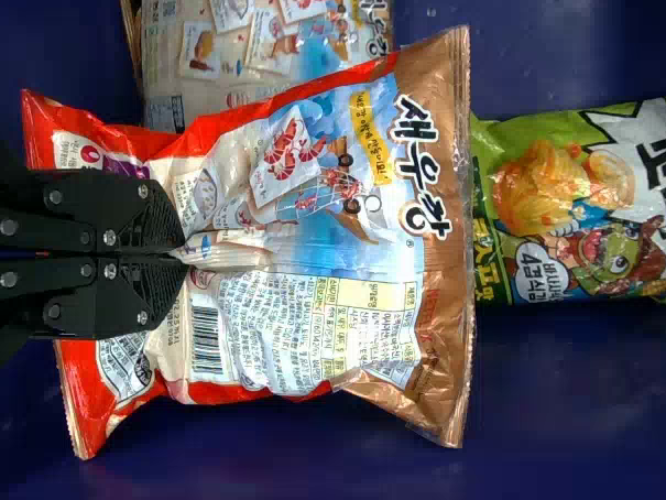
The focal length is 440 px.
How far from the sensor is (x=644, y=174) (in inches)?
8.48

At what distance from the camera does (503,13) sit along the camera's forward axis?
25.5 cm

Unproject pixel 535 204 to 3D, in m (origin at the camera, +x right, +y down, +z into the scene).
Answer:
(0.103, -0.023, 0.221)

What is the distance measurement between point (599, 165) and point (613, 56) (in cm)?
8.4

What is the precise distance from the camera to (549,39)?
25.5 cm

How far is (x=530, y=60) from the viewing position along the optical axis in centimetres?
25.7

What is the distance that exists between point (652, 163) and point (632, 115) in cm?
3.2

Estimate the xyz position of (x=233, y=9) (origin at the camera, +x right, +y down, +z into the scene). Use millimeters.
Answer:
(-46, -112, 200)

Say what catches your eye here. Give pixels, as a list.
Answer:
- snack bag (342, 226)

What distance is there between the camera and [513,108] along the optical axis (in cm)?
26.0

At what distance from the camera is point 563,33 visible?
0.25m

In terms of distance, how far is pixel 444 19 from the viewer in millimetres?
257

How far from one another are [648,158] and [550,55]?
0.09 meters

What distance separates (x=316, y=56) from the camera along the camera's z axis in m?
0.20

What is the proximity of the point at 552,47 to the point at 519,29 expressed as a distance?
22 mm
